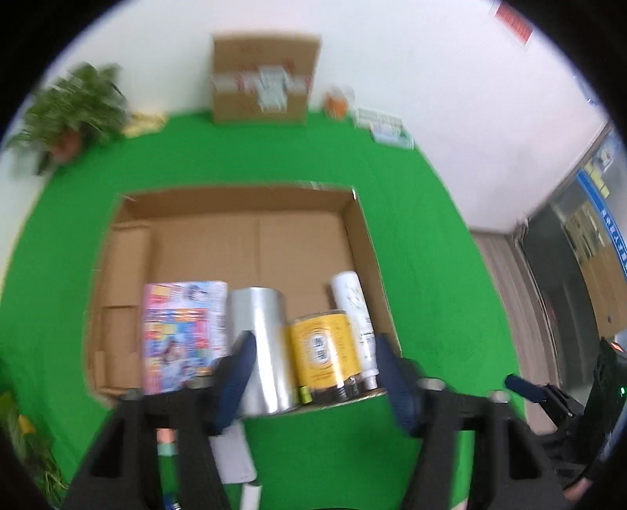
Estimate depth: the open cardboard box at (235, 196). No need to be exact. 388 mm
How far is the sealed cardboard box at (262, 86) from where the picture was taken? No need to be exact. 499 mm
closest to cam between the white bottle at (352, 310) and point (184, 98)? the white bottle at (352, 310)
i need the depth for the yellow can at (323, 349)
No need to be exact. 260 mm
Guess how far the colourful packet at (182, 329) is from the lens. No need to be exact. 278 mm
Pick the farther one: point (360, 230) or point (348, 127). point (348, 127)
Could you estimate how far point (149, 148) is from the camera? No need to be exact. 482 mm
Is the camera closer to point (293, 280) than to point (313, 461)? no
